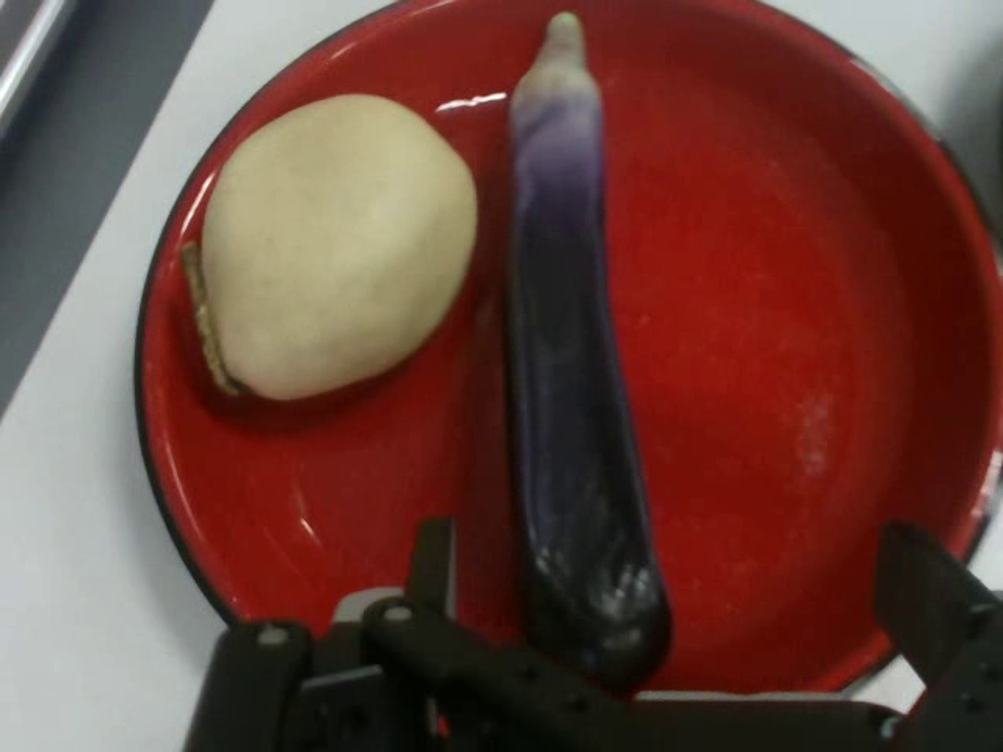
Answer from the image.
### Could you tell me the width of the pale potato at (339, 242) in cm?
8.4 cm

### Camera-to-pale potato at (339, 242) range in cm?
24.7 cm

### For my depth test, please say which of the purple eggplant at (574, 406) and the red plate at (782, 312) is the farther object.
the red plate

